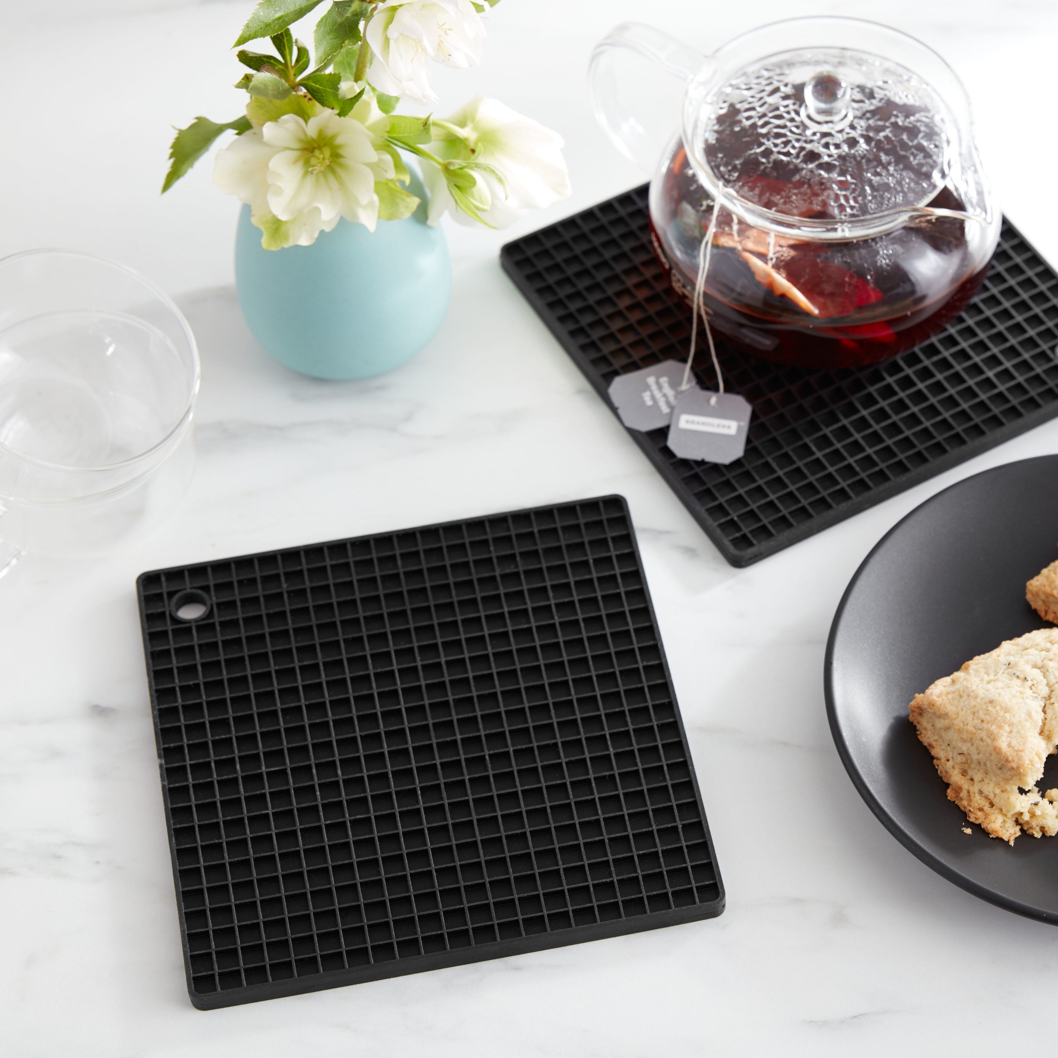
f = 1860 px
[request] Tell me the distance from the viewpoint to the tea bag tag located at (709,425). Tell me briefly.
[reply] Depth: 0.71 m.
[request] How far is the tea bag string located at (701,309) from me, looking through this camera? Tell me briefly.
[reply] 0.70 m or so.
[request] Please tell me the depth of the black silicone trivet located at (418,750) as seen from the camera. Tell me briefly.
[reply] Depth: 0.66 m.
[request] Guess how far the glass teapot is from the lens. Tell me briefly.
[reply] Close to 0.66 m.
